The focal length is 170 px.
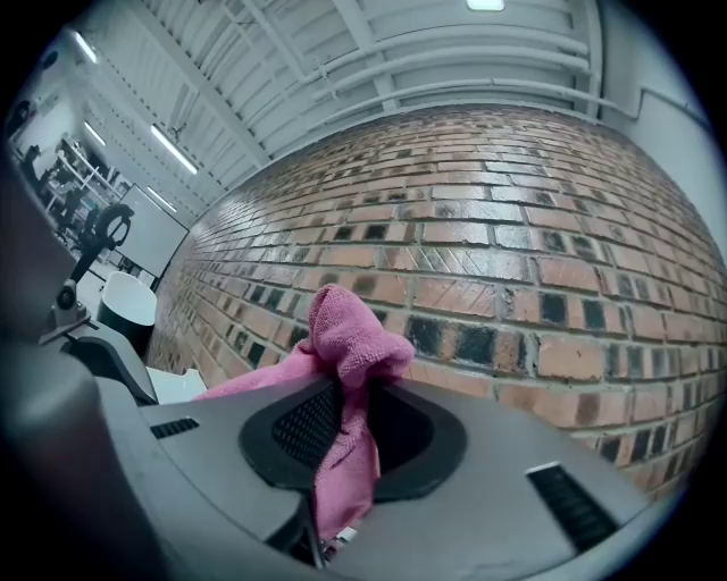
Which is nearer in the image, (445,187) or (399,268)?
(399,268)

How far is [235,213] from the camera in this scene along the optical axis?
0.966 meters

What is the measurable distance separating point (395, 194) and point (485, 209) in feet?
0.658

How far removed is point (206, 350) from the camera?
39.7cm

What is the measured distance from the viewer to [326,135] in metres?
1.128

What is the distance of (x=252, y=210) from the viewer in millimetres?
791

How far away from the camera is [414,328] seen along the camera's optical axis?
22.2cm

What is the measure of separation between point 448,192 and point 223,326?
663mm

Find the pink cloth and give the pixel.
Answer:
[354,345]

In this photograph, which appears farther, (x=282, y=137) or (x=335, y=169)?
(x=282, y=137)

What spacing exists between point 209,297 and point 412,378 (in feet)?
2.383

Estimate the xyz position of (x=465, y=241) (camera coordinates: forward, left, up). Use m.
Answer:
(0.249, -0.174, 0.076)

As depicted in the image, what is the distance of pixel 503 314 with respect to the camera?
0.181 m

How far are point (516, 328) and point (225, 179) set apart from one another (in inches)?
156.64

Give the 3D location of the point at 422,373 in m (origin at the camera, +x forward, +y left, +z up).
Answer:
(0.191, -0.078, -0.107)

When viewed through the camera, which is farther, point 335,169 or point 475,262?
point 335,169

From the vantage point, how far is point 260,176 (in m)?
1.319

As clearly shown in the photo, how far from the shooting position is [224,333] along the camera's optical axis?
0.390 metres
